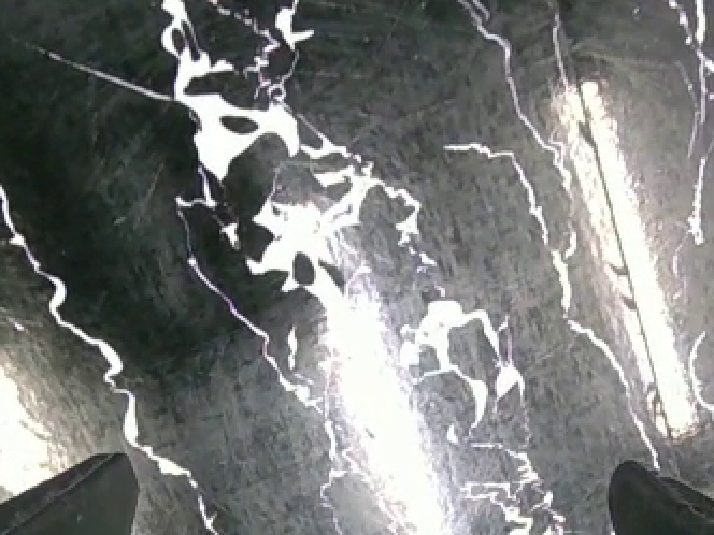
how far away is pixel x=18, y=445 from the camera in this shot
A rough figure will do.
=> roughly 227 millimetres
how far away is pixel x=52, y=286 from the camera in this shot
A rough figure will do.
=> roughly 224 millimetres
how far away is pixel x=80, y=41 from the camera in this shot
A rough figure will do.
=> roughly 218 millimetres
how far away is pixel x=7, y=428 from the camera in this shot
A rough figure will do.
=> roughly 226 millimetres
how far away is pixel x=396, y=7 from the camera in this shot
A rough figure will do.
=> roughly 237 millimetres
how far away is pixel x=274, y=355 from the camera in this shot
A rough figure will do.
=> roughly 242 millimetres
Give the depth of pixel x=489, y=170 relative to the camera. A rough figure will do.
=> roughly 250 millimetres
Using depth, how far is pixel x=52, y=286 from pixel x=396, y=7? A rough figure will do.
=> roughly 119 millimetres
